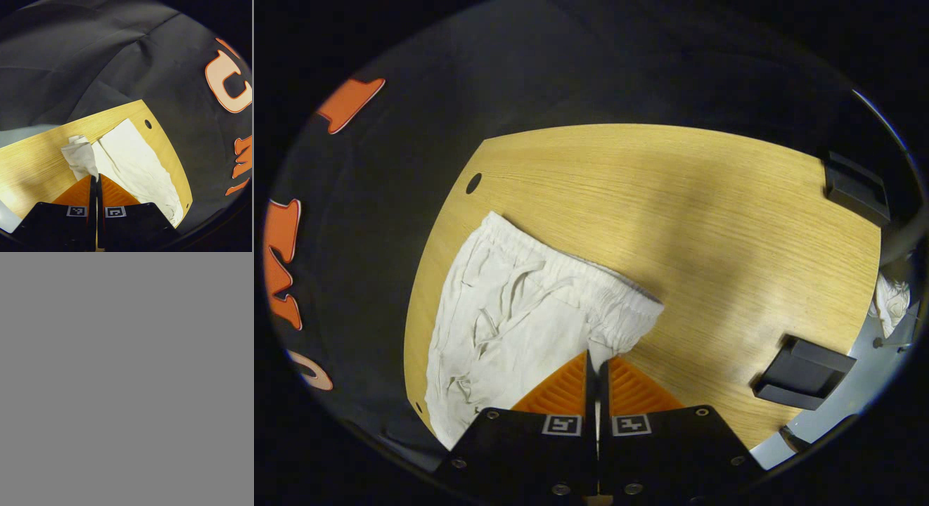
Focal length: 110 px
the surface at <175, 179> range from camera (centimetres) = 57.3
the light wooden table located at <26, 164> depth (from camera) (centimetres) = 13.9
the surface at <96, 149> z-depth (centimetres) = 28.0
